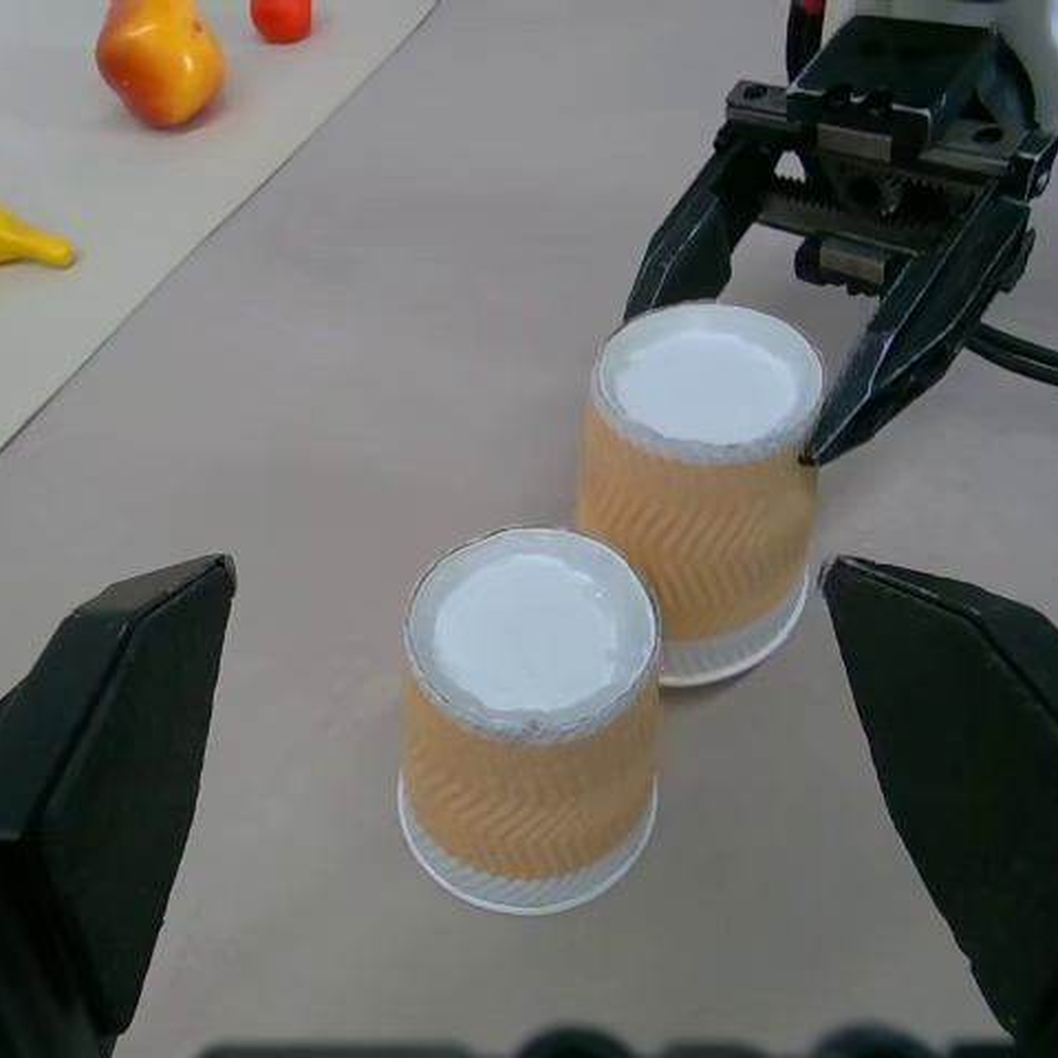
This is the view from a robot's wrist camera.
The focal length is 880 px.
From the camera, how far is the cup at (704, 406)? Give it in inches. I'd say 8 inches.
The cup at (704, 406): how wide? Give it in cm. 6 centimeters or so.
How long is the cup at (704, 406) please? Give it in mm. Maybe 104 millimeters.
